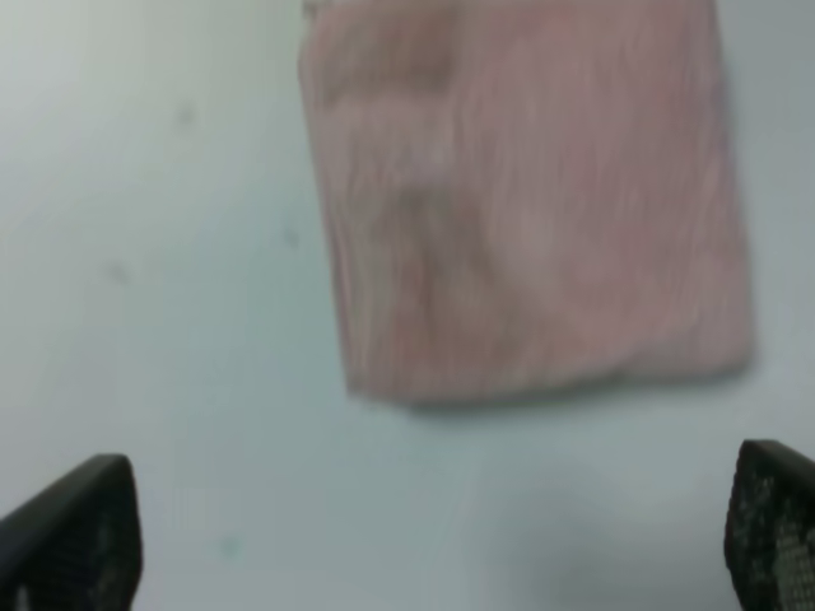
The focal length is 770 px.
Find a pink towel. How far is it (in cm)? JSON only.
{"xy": [522, 191], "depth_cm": 28.4}
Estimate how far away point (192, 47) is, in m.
0.34
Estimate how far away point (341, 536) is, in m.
0.36
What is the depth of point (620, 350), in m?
0.28
